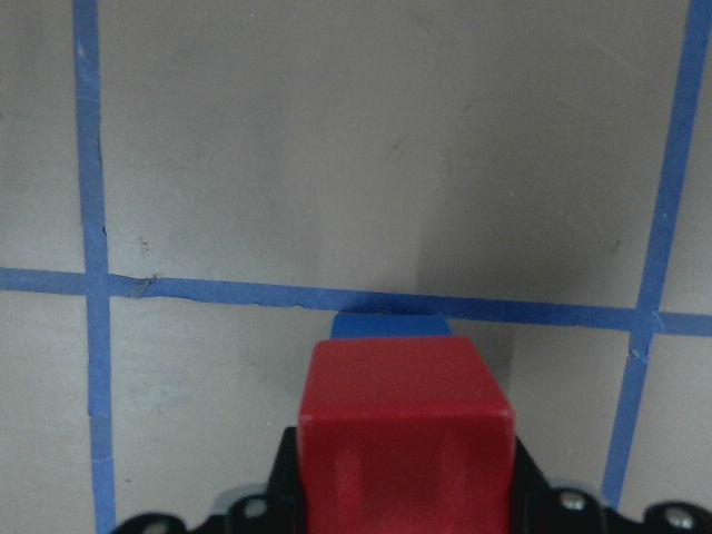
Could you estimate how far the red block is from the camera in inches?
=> roughly 4.8 inches
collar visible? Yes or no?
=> no
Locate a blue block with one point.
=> x=391, y=326
